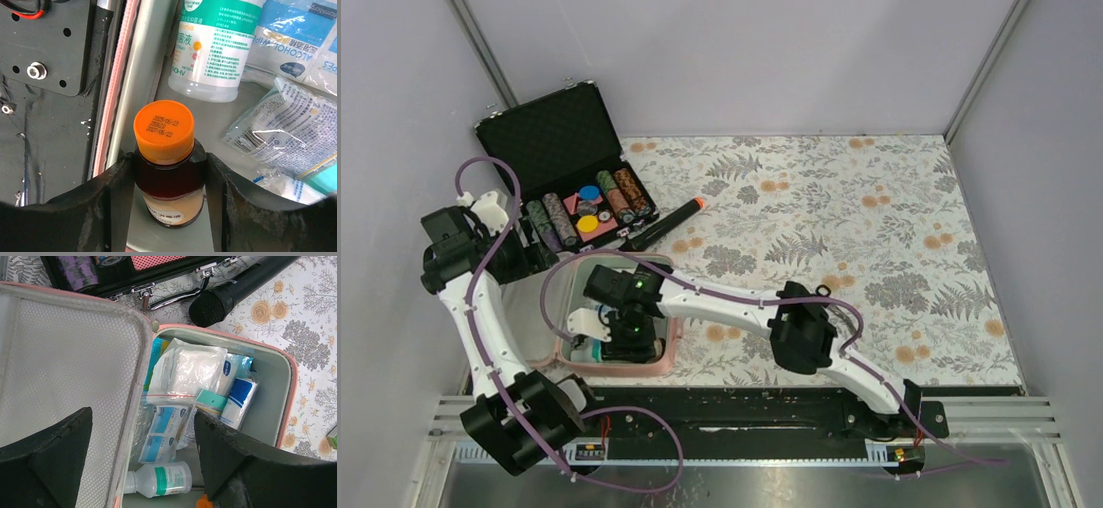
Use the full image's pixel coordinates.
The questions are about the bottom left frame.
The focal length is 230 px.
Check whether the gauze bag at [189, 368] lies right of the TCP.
Yep
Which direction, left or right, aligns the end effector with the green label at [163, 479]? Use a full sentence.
The green label at [163, 479] is positioned to the gripper's right.
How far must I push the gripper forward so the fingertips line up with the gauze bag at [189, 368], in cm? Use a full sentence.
Along the tool axis, the gauze bag at [189, 368] sits beyond the tool tip by 13.3cm.
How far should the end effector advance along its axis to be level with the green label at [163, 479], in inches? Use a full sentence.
The fingertips would draw level with the green label at [163, 479] after a forward move of 0.7in.
